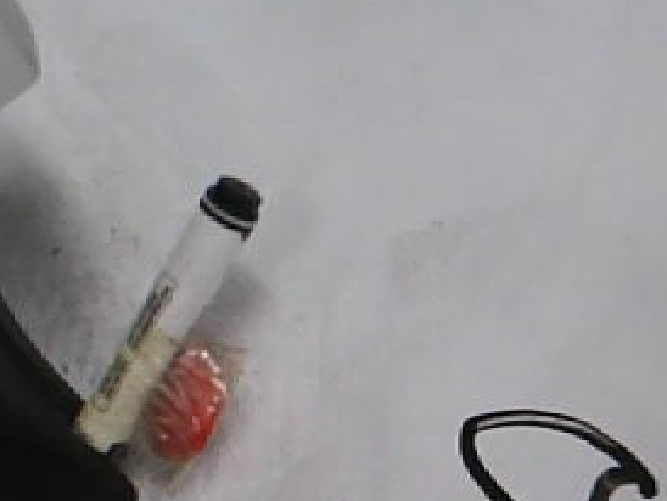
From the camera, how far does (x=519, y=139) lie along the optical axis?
313 millimetres

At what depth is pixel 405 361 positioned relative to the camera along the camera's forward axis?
0.31 meters

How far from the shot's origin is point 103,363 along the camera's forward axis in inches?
13.81

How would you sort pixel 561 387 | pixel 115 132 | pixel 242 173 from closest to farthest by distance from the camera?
pixel 561 387 → pixel 242 173 → pixel 115 132

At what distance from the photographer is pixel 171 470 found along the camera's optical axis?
33.0 cm

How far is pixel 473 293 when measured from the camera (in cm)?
30.7

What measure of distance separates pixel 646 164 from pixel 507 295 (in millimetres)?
47

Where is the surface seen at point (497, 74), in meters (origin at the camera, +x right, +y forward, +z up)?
(0.044, 0.322, 0.047)

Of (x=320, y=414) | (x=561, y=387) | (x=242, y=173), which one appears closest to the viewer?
(x=561, y=387)

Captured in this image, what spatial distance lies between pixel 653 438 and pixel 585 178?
0.07 m

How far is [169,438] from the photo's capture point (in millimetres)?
330

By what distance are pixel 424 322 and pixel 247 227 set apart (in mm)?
57

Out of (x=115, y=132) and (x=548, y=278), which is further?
(x=115, y=132)

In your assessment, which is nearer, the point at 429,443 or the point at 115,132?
the point at 429,443

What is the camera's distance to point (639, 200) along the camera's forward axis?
11.58 inches

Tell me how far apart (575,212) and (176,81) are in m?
0.14

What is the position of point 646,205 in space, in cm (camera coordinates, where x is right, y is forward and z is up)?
(7.6, 29.3, 1.1)

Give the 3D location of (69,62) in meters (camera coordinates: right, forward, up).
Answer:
(-0.087, 0.393, 0.062)

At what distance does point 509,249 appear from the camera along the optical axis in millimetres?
305

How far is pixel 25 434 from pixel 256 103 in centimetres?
12.0

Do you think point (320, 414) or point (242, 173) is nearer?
point (320, 414)

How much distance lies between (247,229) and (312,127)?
0.123 ft

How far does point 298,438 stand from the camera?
1.037ft
